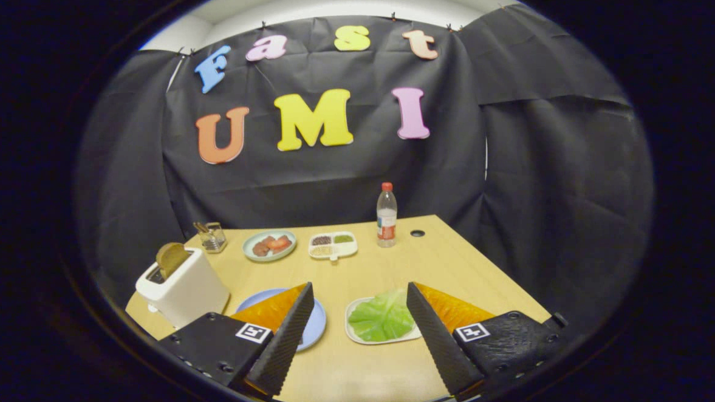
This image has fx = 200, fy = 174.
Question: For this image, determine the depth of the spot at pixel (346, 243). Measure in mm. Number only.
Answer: 644

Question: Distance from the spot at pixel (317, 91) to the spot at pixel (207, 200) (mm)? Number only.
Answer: 831

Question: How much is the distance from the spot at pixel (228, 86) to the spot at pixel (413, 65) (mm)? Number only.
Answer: 987

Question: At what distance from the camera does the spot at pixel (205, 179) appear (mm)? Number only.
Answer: 766

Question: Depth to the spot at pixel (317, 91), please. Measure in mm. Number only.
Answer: 772

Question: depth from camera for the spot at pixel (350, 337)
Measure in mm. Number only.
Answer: 270

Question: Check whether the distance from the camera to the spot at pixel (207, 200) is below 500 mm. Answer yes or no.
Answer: no

